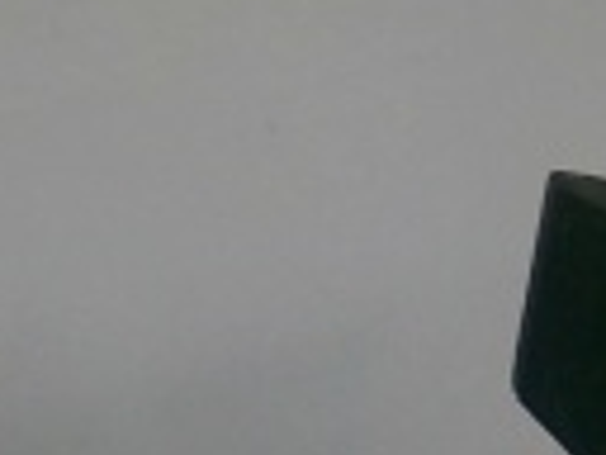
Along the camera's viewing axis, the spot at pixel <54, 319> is 18.6 cm out.
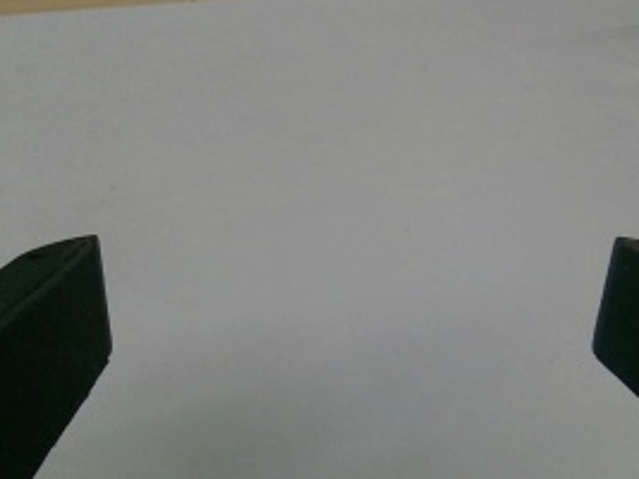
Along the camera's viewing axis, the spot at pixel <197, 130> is 26.1 cm out.
